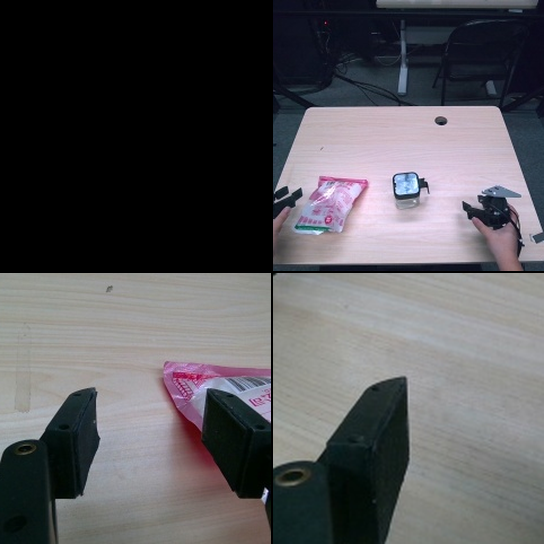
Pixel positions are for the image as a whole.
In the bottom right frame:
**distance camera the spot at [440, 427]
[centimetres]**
~13.9 centimetres

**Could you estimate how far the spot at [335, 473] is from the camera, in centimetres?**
~7.1 centimetres

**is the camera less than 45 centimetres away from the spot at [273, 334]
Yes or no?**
yes

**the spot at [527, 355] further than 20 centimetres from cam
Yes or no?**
no

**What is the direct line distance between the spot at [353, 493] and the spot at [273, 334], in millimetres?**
~130 millimetres

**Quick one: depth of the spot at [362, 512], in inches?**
~2.9 inches

